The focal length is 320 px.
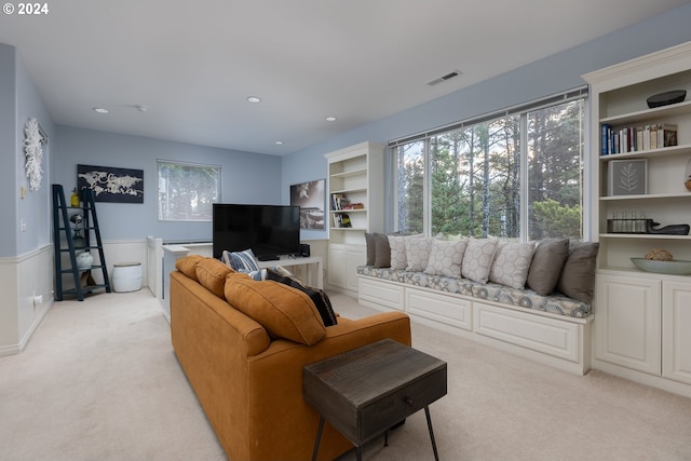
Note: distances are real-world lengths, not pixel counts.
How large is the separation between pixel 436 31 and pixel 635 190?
1.90m

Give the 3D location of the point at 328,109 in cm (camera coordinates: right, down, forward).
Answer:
(-22, -157, 412)

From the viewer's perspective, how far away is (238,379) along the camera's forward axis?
1229mm

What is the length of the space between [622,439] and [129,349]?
3.44 meters

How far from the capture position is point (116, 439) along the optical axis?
1595mm

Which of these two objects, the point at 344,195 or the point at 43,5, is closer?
the point at 43,5

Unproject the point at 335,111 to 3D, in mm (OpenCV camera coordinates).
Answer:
(-136, -1578, 4207)

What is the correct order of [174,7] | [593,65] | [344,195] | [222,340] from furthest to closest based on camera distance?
[344,195]
[593,65]
[174,7]
[222,340]

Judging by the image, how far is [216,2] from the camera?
2.12 m

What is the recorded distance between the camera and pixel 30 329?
298 centimetres

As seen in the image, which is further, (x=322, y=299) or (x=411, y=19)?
(x=411, y=19)

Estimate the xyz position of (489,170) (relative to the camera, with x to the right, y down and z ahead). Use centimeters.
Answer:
(155, -65, 341)

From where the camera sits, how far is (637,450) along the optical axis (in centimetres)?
153

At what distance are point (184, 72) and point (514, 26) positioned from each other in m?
2.94

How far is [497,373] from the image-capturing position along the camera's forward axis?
2324mm

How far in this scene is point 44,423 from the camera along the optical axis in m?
1.72

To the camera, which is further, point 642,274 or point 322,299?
point 642,274

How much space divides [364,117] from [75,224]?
4.52m

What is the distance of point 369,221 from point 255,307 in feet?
10.3

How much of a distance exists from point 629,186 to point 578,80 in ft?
3.35

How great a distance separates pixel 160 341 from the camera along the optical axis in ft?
9.48

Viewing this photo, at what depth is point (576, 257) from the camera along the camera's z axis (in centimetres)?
241

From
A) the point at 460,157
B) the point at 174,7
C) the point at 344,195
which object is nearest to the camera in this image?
the point at 174,7
